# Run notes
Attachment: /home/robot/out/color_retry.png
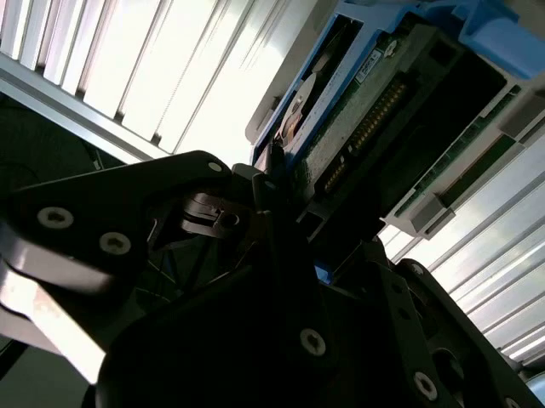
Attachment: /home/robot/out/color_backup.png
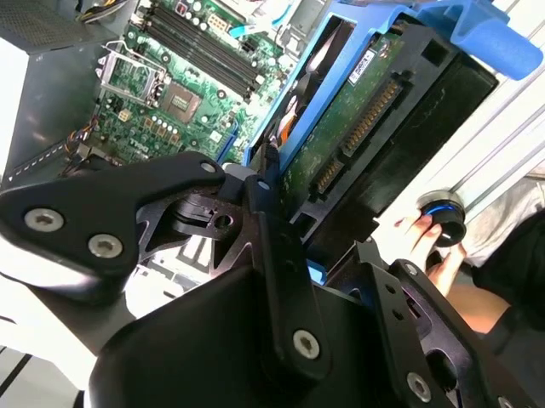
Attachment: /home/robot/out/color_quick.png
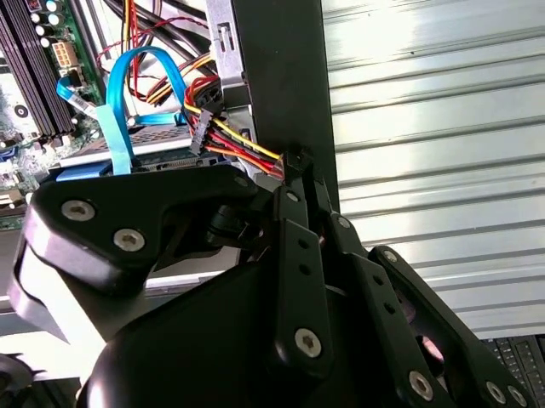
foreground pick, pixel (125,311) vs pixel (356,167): pixel (125,311)
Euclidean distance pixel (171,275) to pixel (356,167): 222 millimeters
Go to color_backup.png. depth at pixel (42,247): 60 millimeters
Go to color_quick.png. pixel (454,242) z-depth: 389 millimeters
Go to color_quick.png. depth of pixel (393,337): 76 millimeters
